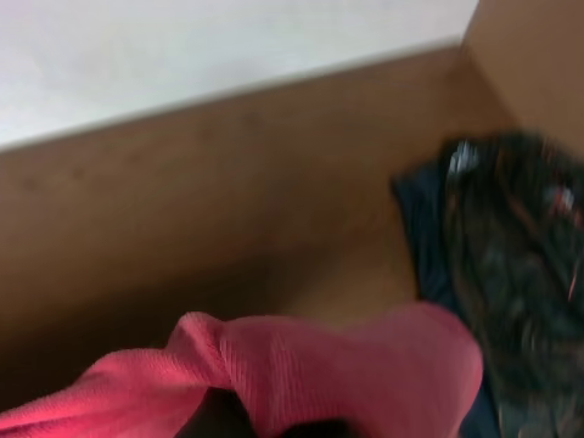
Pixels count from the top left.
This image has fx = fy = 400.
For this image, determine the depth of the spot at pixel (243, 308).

0.577 m

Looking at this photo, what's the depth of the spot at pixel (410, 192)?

0.641 m

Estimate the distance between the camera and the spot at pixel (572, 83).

0.604 m

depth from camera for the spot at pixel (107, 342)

0.555 m

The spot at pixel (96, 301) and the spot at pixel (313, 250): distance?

0.343 m

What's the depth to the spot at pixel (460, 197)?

0.596 m

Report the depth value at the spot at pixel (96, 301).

0.584 m

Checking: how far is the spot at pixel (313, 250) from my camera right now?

0.618 m

